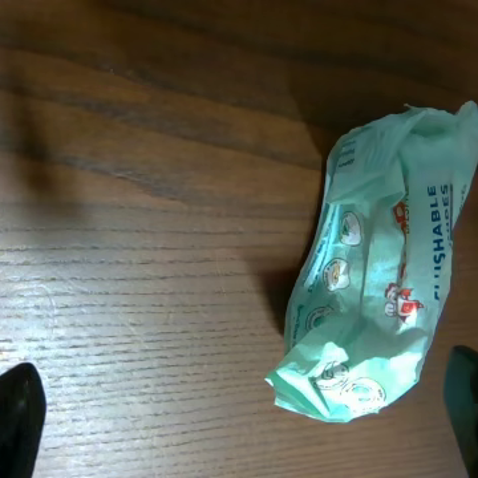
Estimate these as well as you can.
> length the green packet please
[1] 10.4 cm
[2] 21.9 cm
[1] 10.4 cm
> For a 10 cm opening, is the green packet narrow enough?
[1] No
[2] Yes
[2] Yes
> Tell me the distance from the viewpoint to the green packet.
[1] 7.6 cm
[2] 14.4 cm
[2] 14.4 cm
